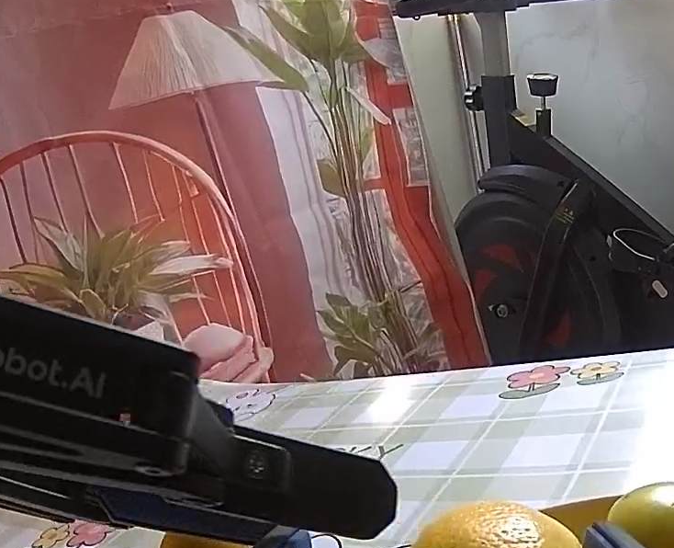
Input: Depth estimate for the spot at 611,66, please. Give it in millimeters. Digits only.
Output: 1288
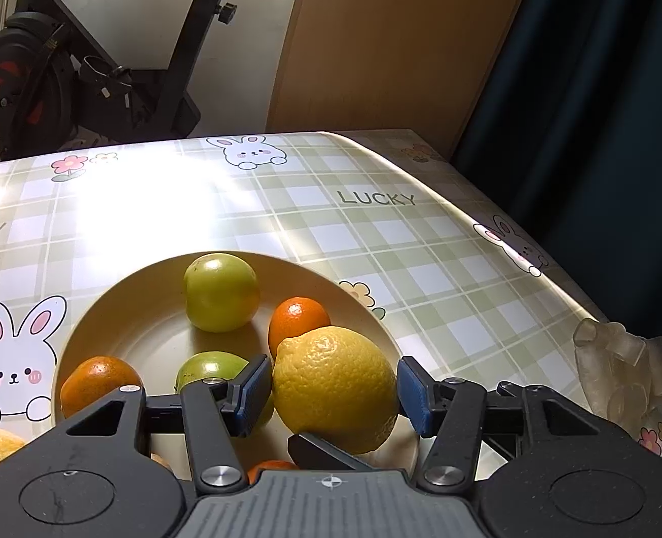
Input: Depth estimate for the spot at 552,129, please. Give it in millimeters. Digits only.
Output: 441
